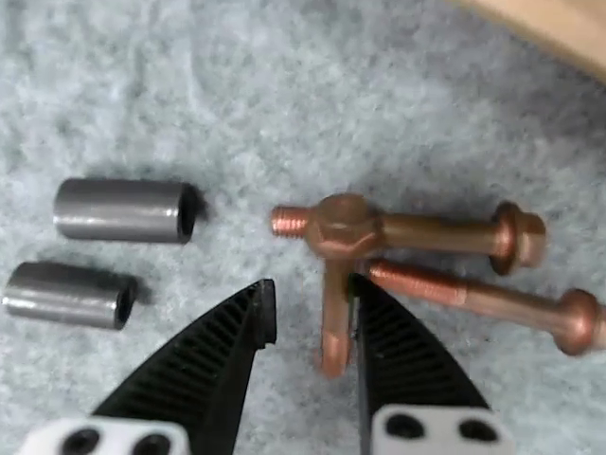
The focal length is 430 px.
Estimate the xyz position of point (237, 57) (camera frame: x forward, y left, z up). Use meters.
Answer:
(0.114, 0.014, 0.044)

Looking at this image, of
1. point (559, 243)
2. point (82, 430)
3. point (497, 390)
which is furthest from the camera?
point (497, 390)

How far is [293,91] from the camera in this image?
4.63 inches

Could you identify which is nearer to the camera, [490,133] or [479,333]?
[490,133]

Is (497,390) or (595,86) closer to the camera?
(595,86)

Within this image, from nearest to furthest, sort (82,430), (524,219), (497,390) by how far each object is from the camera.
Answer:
(82,430) → (524,219) → (497,390)

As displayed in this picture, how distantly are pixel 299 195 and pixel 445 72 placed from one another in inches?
2.07

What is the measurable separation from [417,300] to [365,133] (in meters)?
0.062

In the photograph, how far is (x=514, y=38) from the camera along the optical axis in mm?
110

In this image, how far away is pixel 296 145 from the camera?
124mm

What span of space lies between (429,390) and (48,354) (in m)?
0.146

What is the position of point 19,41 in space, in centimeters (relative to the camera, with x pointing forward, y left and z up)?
(11.3, 7.1, 4.8)

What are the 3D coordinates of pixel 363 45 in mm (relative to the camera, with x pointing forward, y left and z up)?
(112, -19, 46)

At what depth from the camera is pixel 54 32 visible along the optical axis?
11.2 cm

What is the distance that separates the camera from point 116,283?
0.478 ft

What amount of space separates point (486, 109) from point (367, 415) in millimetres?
86

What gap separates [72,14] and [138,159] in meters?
0.040

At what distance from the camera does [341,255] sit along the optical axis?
11.6 centimetres

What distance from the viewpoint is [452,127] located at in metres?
0.121

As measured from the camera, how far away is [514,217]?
0.110 m

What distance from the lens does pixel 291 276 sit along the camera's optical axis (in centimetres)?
14.6

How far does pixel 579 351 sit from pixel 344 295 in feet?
0.219
